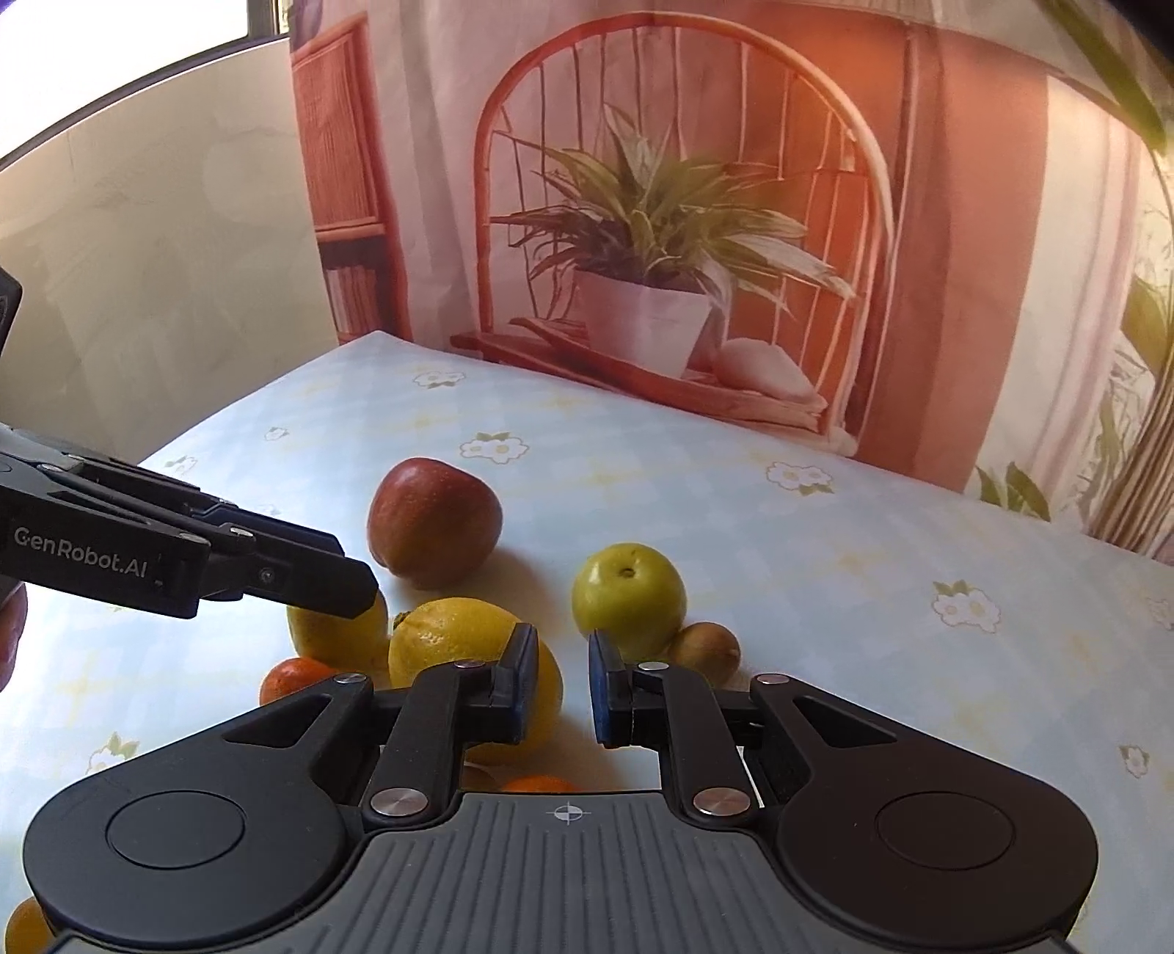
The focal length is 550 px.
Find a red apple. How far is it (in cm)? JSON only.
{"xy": [434, 521], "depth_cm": 23.5}
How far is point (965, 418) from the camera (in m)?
0.36
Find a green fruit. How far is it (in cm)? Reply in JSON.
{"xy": [629, 594], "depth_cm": 20.7}
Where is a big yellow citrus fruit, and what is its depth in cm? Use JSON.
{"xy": [458, 627], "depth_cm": 15.6}
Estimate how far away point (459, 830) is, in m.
0.05
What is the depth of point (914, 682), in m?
0.20
